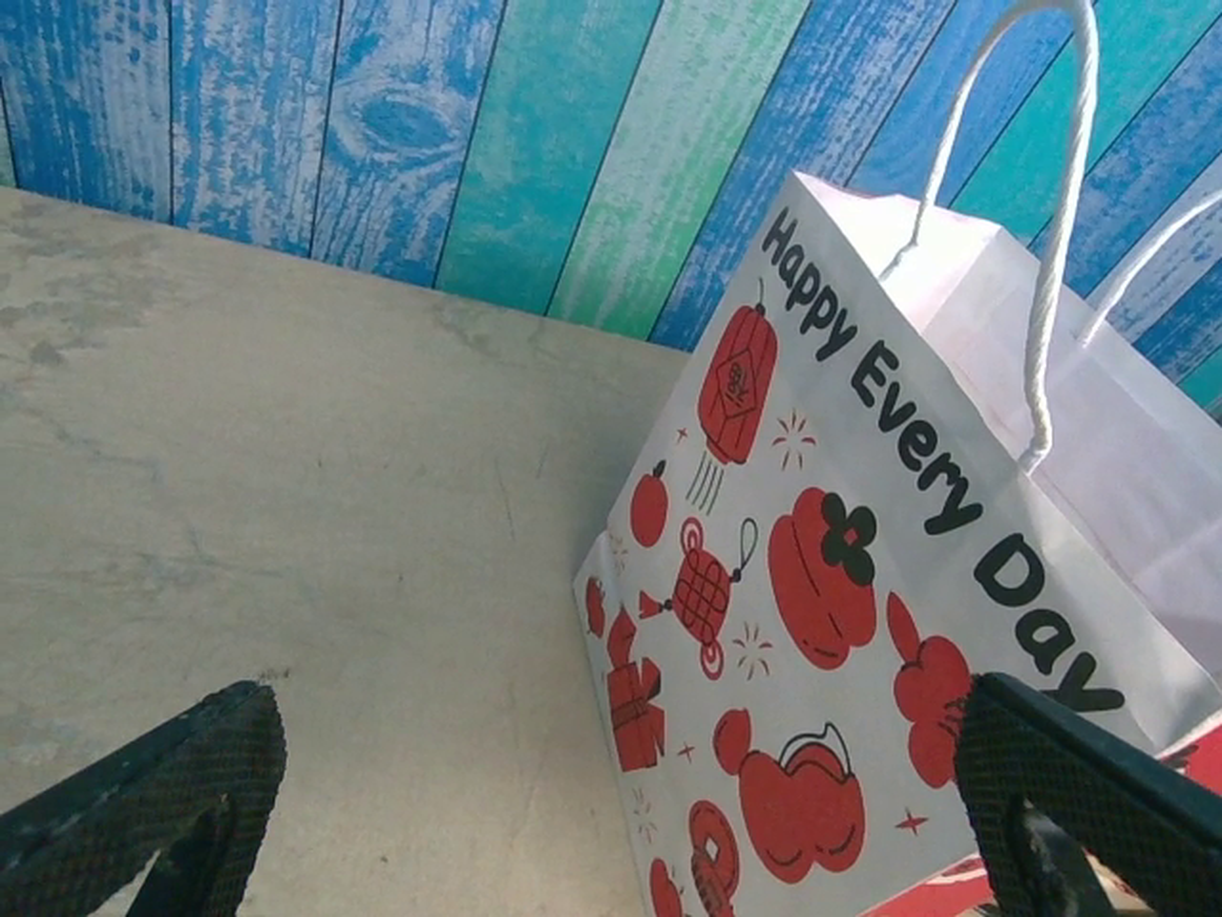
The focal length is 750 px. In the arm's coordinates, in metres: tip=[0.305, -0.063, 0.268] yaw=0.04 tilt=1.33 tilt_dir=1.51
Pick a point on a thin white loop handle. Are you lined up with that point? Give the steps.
Thin white loop handle: at (1051, 276)
Spot straight below the gripper: below the image
Gap right in the image ~ 0.062 m
Gap up in the image ~ 0.069 m
Image right, in the arm's axes = (cos(yaw), sin(yaw)) = (cos(0.04), sin(0.04)) = (0.999, 0.040)
Image up, in the arm's axes = (-sin(yaw), cos(yaw)) = (-0.040, 0.999)
Move = gap right * image right + gap up * image up = 0.062 * (0.999, 0.040) + 0.069 * (-0.040, 0.999) = (0.059, 0.071) m
Target = tip + move = (0.305, -0.063) + (0.059, 0.071) = (0.364, 0.008) m
Length of the move = sqrt(0.059**2 + 0.071**2) = 0.092 m
Lined up (within 0.02 m)? 0.092 >= 0.02, so no
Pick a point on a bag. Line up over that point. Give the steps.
Bag: at (825, 545)
Spot straight below the gripper: below the image
Gap right in the image ~ 0.094 m
Gap up in the image ~ 0.108 m
Image right, in the arm's axes = (cos(yaw), sin(yaw)) = (cos(0.04), sin(0.04)) = (0.999, 0.040)
Image up, in the arm's axes = (-sin(yaw), cos(yaw)) = (-0.040, 0.999)
Move = gap right * image right + gap up * image up = 0.094 * (0.999, 0.040) + 0.108 * (-0.040, 0.999) = (0.090, 0.112) m
Target = tip + move = (0.305, -0.063) + (0.090, 0.112) = (0.395, 0.049) m
Length of the move = sqrt(0.090**2 + 0.112**2) = 0.144 m
Lined up already (within 0.02 m)? 0.144 >= 0.02, so no
